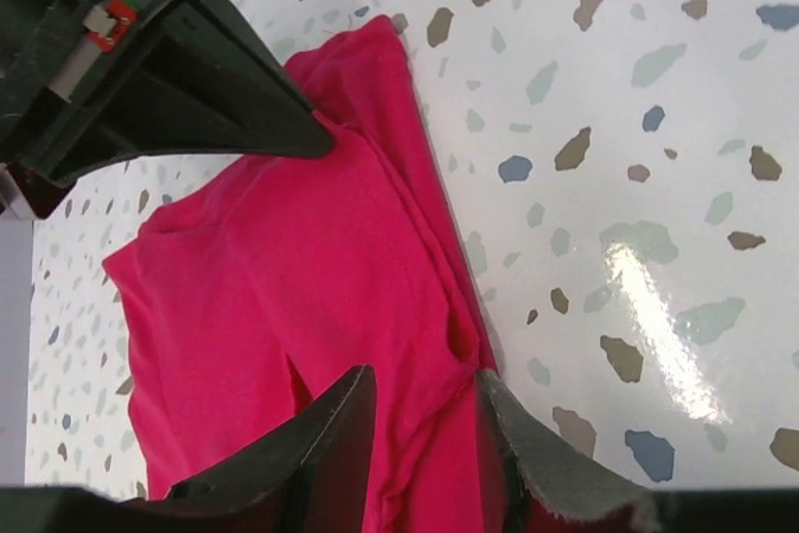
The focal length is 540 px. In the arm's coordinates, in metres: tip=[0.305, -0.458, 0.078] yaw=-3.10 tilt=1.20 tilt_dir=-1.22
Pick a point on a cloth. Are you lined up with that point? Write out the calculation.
Cloth: pixel (295, 272)
Going straight down, the gripper lands at: (540, 392)
Error right in the image ≈ -0.117 m
Error up in the image ≈ 0.061 m
Image right, in the arm's axes = (cos(yaw), sin(yaw)) = (cos(-3.10), sin(-3.10)) = (-0.999, -0.042)
Image up, in the arm's axes = (-sin(yaw), cos(yaw)) = (0.042, -0.999)
Move = error right · image right + error up · image up = -0.117 · (-0.999, -0.042) + 0.061 · (0.042, -0.999) = (0.119, -0.056) m
New position = tip + move = (0.305, -0.458) + (0.119, -0.056) = (0.424, -0.514) m
Length of the move = √(0.119² + (-0.056)²) = 0.132 m
Lined up (within 0.02 m)? 0.132 ≥ 0.02, so no
